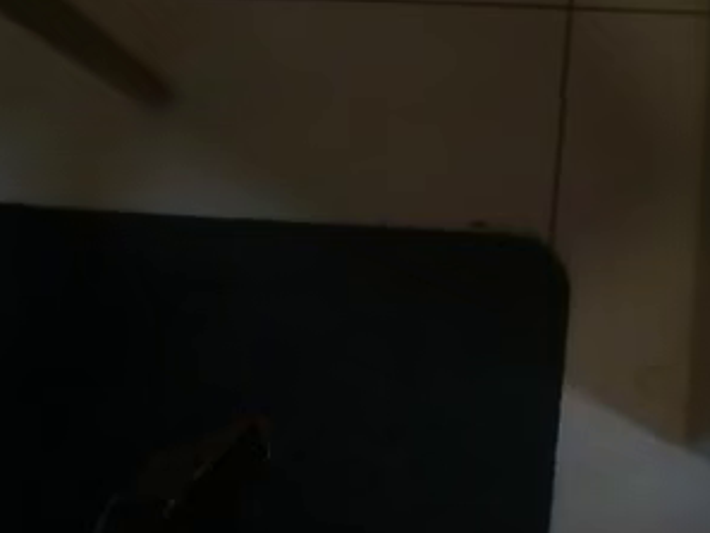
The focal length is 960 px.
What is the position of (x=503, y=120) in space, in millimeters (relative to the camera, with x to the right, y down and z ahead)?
(112, -108, 720)

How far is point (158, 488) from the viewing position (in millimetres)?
88

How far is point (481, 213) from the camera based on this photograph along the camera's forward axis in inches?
27.87

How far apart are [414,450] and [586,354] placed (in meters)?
0.142

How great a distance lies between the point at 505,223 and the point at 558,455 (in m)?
0.174

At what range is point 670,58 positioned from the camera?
698 millimetres

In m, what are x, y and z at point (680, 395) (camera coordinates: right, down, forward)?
(0.229, 0.091, 0.644)

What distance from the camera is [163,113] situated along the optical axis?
80.6cm

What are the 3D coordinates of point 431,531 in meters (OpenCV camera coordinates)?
(0.054, 0.189, 0.663)

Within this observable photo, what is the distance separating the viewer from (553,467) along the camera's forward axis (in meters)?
0.654

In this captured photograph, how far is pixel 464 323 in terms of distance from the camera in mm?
692

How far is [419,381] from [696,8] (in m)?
0.345

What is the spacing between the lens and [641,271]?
670mm

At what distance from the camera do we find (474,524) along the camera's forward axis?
0.657 metres

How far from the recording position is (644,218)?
2.223 feet

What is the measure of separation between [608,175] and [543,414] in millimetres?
182

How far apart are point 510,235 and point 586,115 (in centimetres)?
10.6

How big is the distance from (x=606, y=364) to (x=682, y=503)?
111 mm
